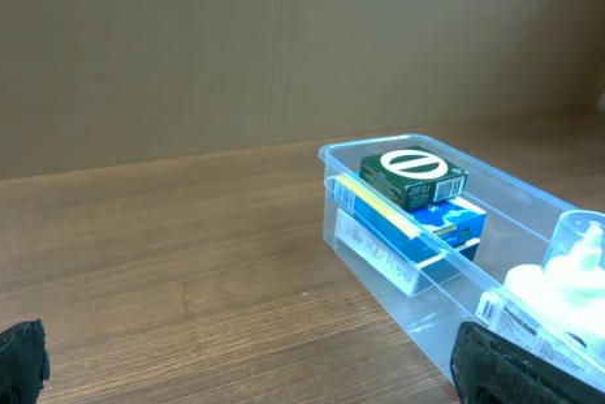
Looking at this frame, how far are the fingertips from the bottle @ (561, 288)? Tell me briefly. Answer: Around 20.6 centimetres to the bottle @ (561, 288).
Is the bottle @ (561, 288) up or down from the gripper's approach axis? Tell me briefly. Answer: Shift down.
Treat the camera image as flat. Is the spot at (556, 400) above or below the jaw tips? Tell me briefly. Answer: The spot at (556, 400) appears below the jaw tips in the camera image.
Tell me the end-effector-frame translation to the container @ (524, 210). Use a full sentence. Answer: Move the gripper 22.5 centimetres to the right, 9.1 centimetres down and 23.3 centimetres forward.
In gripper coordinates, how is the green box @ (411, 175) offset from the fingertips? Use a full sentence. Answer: You'd move 13.3 centimetres to the right, 6.8 centimetres down and 25.1 centimetres forward.
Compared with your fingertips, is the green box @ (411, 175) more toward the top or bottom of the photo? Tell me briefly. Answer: The green box @ (411, 175) is nearer the top of the photo than the fingertips.
